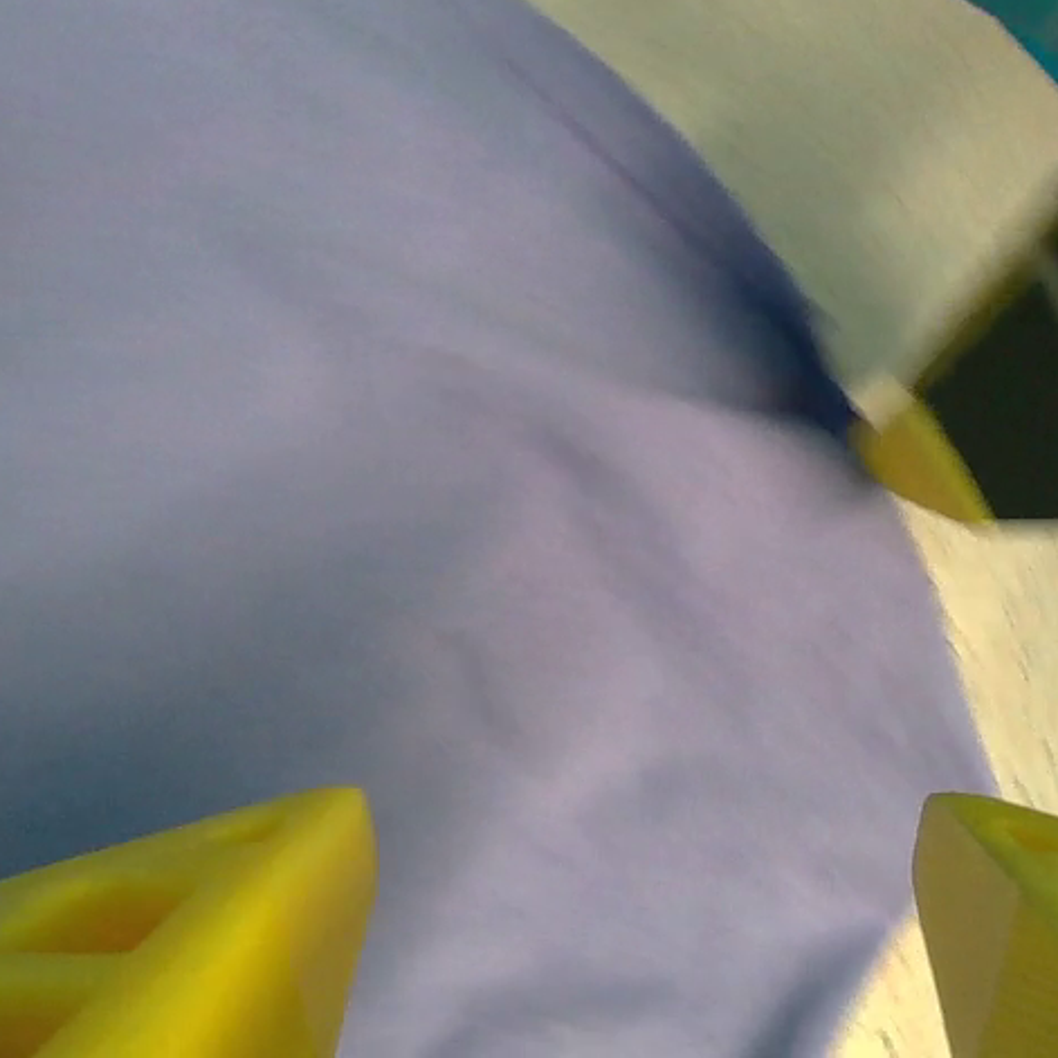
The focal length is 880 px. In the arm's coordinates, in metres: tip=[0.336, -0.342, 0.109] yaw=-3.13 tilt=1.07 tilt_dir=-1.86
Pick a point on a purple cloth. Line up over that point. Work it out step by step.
Purple cloth: at (365, 445)
Spot straight below the gripper: (420, 910)
Gap right in the image ≈ -0.025 m
Gap up in the image ≈ 0.094 m
Image right, in the arm's axes = (cos(yaw), sin(yaw)) = (cos(-3.13), sin(-3.13)) = (-1.000, -0.012)
Image up, in the arm's axes = (-sin(yaw), cos(yaw)) = (0.012, -1.000)
Move = gap right * image right + gap up * image up = -0.025 * (-1.000, -0.012) + 0.094 * (0.012, -1.000) = (0.026, -0.094) m
Target = tip + move = (0.336, -0.342) + (0.026, -0.094) = (0.362, -0.436) m
Distance to move = sqrt(0.026^2 + (-0.094)^2) = 0.098 m
Lined up already (within 0.02 m)? 0.098 >= 0.02, so no
